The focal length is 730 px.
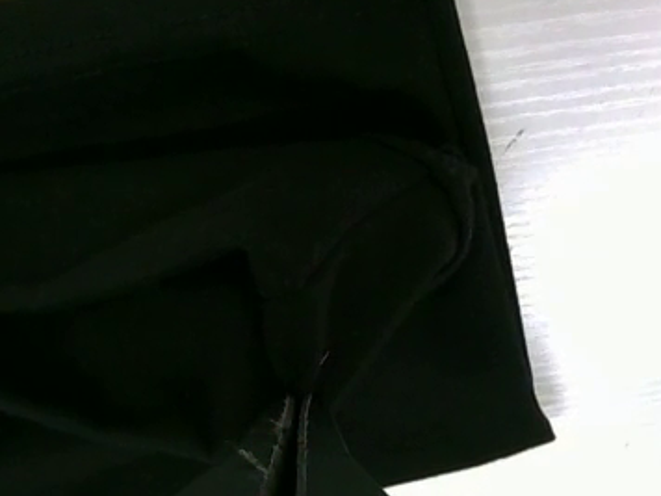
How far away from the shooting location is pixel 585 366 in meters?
0.234

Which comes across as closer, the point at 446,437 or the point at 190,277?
the point at 190,277

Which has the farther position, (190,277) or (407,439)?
(407,439)

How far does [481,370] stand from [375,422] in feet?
0.119

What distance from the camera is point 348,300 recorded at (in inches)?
7.79

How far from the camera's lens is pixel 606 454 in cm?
24.9

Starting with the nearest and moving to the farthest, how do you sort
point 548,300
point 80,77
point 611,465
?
1. point 80,77
2. point 548,300
3. point 611,465

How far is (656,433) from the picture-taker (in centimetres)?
24.7

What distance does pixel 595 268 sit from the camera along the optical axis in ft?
0.721

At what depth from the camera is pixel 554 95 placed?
0.650ft

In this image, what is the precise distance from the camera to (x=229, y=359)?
202mm

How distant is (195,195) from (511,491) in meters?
0.155

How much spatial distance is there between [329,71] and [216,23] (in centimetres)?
3.0

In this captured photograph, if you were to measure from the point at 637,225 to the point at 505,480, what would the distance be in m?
0.100

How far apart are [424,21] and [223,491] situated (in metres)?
0.134

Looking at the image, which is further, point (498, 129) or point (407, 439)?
point (407, 439)

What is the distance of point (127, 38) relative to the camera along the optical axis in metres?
0.184

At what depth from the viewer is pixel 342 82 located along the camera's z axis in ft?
0.627

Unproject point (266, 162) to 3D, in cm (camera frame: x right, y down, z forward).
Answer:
(-1.7, -2.2, 19.2)

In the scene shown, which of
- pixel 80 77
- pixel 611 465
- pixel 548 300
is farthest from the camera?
pixel 611 465

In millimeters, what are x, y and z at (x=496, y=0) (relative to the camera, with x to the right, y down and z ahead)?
(41, -61, 188)

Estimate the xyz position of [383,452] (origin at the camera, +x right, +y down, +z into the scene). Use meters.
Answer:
(0.017, 0.066, 0.230)

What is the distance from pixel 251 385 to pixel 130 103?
0.082 meters
